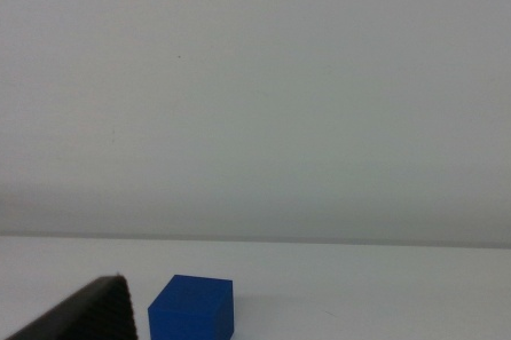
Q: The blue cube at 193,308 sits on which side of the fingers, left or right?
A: left
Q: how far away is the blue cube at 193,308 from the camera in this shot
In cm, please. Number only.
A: 40.3
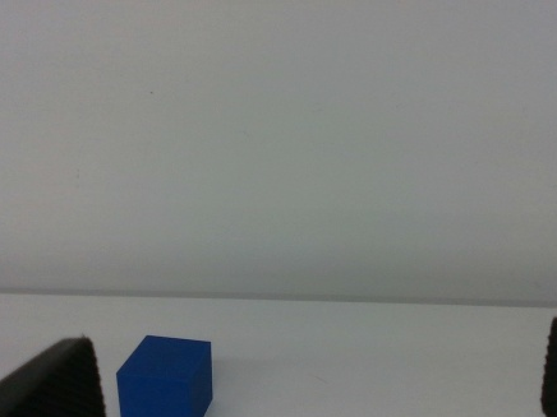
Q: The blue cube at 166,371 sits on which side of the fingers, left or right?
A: left
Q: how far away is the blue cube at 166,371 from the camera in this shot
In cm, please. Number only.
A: 40.7
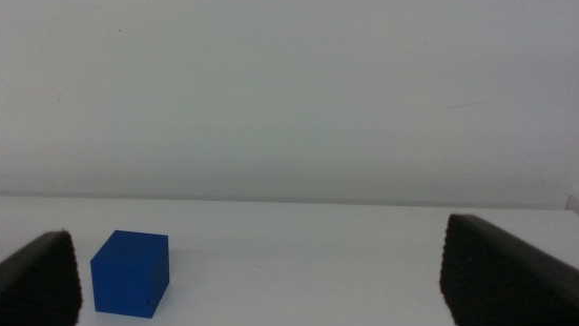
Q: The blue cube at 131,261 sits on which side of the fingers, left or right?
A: left
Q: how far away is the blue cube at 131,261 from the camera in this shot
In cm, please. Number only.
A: 40.3
